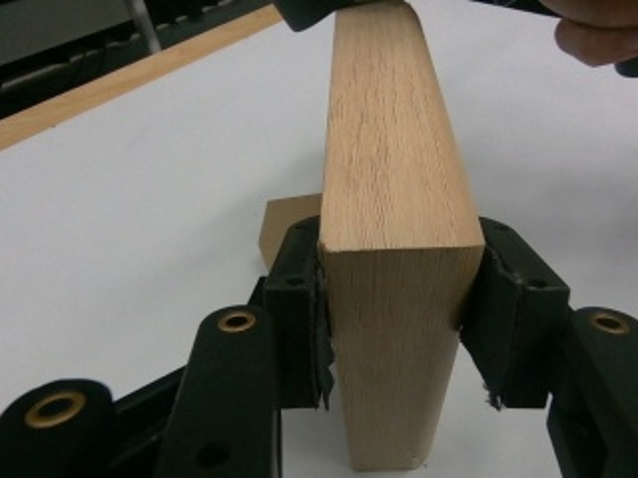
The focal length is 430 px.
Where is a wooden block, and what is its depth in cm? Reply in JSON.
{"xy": [399, 236], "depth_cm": 7.4}
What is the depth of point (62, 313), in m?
0.210
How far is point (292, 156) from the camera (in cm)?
29.2
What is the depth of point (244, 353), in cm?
6.3
